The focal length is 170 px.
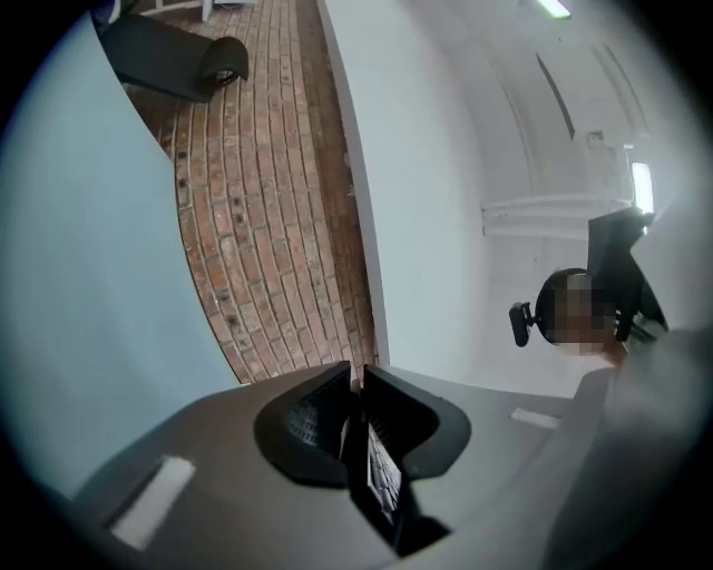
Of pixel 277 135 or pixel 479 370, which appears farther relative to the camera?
pixel 479 370

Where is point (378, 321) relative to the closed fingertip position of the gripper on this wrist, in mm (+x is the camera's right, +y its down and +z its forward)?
(98, 129, 698)

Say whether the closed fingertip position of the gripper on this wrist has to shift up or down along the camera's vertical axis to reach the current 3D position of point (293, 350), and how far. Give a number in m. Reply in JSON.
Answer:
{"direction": "down", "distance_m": 0.232}

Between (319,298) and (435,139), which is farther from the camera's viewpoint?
(435,139)

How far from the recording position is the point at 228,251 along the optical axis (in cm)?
48.8

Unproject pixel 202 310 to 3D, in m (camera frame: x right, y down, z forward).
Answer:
(-0.526, 0.089, 0.454)

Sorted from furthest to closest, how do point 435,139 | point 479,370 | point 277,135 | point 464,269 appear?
point 479,370, point 464,269, point 435,139, point 277,135

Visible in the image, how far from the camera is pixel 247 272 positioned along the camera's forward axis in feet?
1.754

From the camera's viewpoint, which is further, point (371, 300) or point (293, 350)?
point (371, 300)

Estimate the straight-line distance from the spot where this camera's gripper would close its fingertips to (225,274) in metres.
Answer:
0.601

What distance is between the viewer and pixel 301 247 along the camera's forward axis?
631 millimetres

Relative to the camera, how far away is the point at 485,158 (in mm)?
1231

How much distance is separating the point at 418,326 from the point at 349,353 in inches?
15.97

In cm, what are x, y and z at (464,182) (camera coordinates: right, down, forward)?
(80.8, -76.9, 103.0)

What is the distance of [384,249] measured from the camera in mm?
682

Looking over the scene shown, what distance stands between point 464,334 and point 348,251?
1325mm

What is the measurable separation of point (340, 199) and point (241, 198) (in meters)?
0.392

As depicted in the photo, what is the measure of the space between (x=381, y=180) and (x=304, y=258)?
444mm

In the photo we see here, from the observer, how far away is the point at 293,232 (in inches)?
23.75

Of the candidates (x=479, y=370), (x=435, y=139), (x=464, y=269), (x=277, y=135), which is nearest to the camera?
(x=277, y=135)

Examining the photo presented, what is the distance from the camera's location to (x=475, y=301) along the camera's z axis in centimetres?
138.8

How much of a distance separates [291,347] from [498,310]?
2.116 m

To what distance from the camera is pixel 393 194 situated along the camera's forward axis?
26.17 inches

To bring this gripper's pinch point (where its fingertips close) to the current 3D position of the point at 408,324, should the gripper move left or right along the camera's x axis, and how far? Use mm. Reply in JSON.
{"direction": "right", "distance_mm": 259}

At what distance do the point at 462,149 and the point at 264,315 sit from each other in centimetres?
173.8

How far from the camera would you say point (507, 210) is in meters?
1.126

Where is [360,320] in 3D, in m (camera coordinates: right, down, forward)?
(0.019, 0.185, 0.848)
